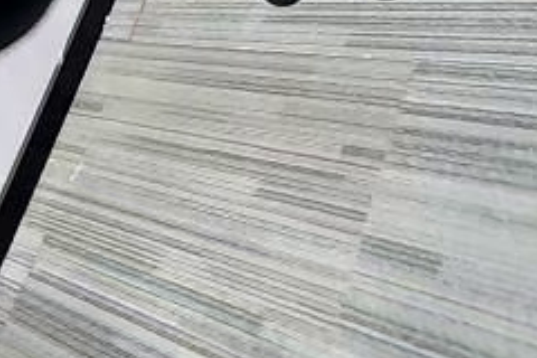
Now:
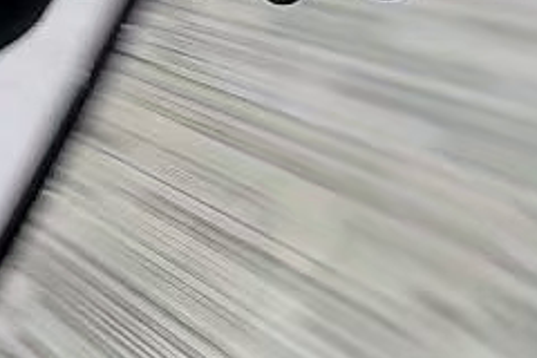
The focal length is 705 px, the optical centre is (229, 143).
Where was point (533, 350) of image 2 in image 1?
[432, 162]
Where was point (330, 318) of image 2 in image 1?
[280, 184]
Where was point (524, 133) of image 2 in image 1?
[410, 11]
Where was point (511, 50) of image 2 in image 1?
out of view
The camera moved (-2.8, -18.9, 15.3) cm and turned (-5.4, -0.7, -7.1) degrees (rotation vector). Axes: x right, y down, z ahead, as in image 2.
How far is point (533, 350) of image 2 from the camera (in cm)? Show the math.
Same point in image 1: (432, 162)
Lens distortion: small
Without the rotation = (432, 162) rotated by (5.4, 0.7, 7.1) degrees = (442, 121)
Parallax in y = 121 - 350 = -229 px
Pixels from centre = 121 - 143 = -22 px
Depth = (focal length * move down - pixels from centre * move ahead) / parallax = (705 * (-18.9) - (-22) * 15.3) / (-229) = (-13324.5 - (-336.6)) / (-229) = -12987.9 / (-229) = 56.7 cm
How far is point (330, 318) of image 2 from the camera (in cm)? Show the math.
Same point in image 1: (280, 184)
Lens distortion: small
Without the rotation = (280, 184) rotated by (5.4, 0.7, 7.1) degrees = (287, 124)
Parallax in y = 124 - 318 = -194 px
Pixels from centre = 124 - 143 = -19 px
Depth = (focal length * move down - pixels from centre * move ahead) / parallax = (705 * (-18.9) - (-19) * 15.3) / (-194) = (-13324.5 - (-290.7)) / (-194) = -13033.8 / (-194) = 67.2 cm
